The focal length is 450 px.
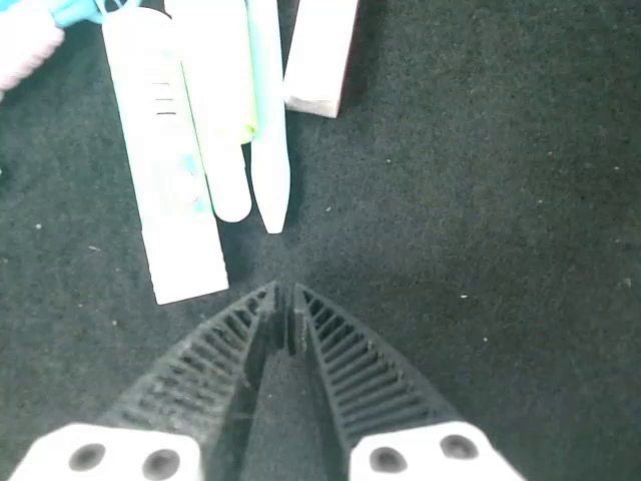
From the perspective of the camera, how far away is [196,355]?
97mm

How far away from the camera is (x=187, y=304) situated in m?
0.139

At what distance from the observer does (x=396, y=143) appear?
142 mm

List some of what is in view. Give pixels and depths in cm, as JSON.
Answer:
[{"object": "eraser", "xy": [321, 55], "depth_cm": 13.4}, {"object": "pale pen", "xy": [267, 110], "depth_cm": 13.8}]

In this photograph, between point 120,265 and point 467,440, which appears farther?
point 120,265

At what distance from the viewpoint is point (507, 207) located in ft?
0.458

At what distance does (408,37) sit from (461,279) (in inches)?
3.01

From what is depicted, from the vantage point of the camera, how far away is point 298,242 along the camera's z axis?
141 mm

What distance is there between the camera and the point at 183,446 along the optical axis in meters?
0.073

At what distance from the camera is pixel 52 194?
140mm

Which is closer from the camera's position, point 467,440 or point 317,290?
point 467,440

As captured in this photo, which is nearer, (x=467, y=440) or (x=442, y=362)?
(x=467, y=440)

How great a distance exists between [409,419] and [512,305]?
70mm

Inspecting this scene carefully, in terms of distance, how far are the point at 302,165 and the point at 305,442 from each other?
8.4cm

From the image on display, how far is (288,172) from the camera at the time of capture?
138 mm

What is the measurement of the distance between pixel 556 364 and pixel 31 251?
0.163 metres

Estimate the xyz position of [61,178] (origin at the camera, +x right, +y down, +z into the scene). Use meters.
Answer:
(-0.078, -0.017, 0.140)

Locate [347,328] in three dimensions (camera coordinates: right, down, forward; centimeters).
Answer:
(0.8, 2.3, 11.1)
